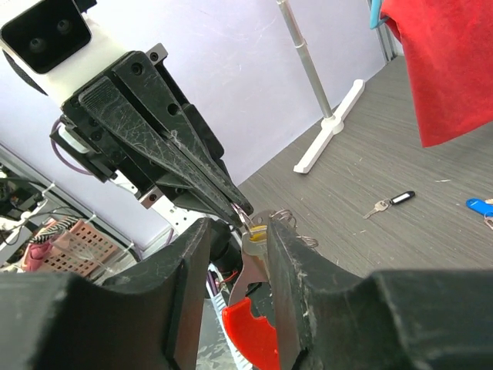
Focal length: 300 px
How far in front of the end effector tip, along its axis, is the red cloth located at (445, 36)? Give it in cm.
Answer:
Approx. 30.3 cm
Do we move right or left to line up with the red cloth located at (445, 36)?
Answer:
Right
